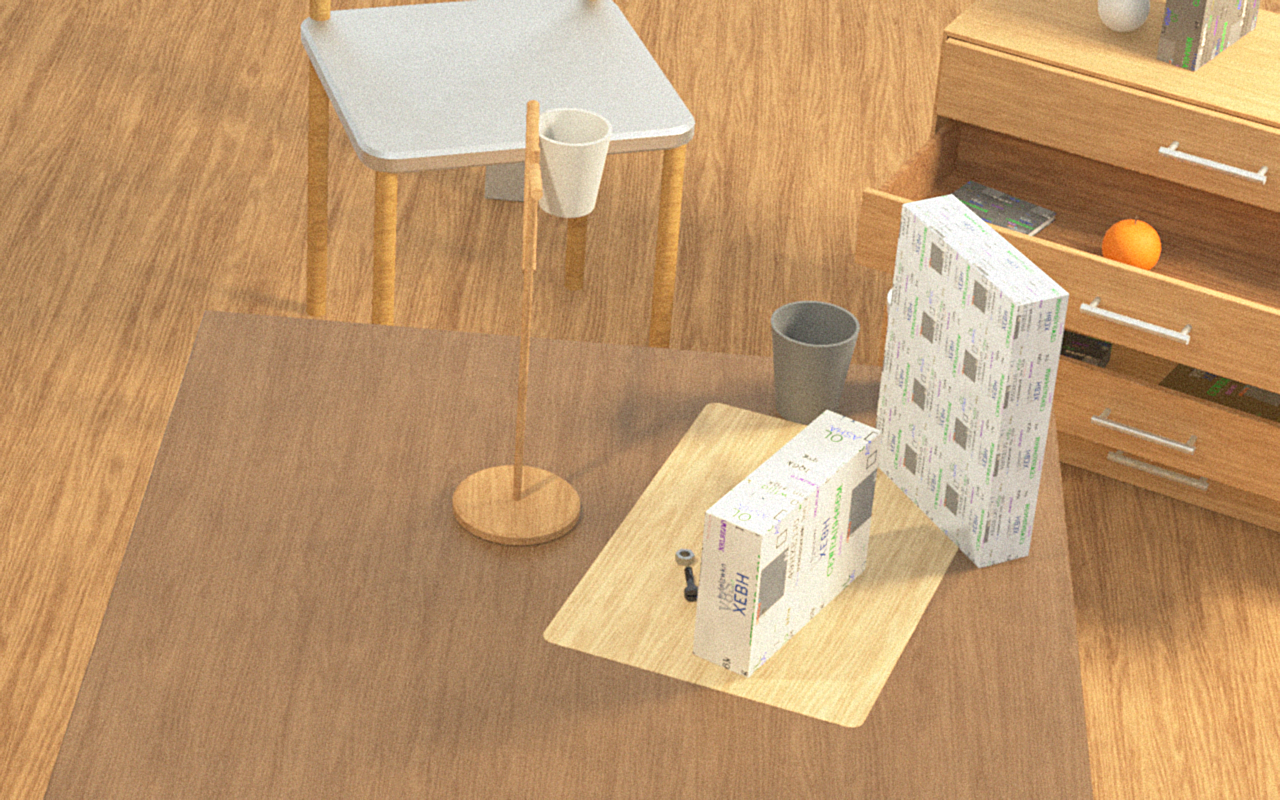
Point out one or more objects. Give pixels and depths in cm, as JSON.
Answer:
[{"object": "nut", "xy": [684, 557], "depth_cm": 303.9}, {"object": "cup", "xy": [811, 357], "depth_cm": 320.9}]

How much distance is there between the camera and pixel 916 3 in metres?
5.591

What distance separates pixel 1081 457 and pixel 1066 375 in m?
0.209

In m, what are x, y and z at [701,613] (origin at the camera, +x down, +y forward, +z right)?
(0.190, 2.898, 0.055)

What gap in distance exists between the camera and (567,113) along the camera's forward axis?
311.2cm

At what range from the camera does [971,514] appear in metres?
3.063

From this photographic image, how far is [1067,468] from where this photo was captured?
437.3cm

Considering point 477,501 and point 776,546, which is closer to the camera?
point 776,546

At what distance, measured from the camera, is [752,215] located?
491.4cm

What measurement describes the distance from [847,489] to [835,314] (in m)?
0.363

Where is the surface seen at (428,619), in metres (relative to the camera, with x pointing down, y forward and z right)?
(0.199, 2.945, -0.192)

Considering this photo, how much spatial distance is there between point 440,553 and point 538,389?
1.014ft

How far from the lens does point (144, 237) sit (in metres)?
4.739

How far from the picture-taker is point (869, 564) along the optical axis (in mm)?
3064

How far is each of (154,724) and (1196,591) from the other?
69.46 inches

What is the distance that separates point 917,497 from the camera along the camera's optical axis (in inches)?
123.94

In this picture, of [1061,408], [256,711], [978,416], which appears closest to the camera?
[256,711]

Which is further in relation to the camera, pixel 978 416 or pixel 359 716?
pixel 978 416
